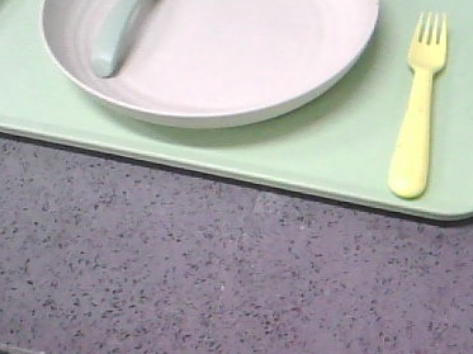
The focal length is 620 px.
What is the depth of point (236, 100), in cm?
40.7
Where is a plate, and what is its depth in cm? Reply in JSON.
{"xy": [240, 43], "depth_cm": 43.7}
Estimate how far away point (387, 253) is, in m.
0.345
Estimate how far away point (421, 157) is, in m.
0.371
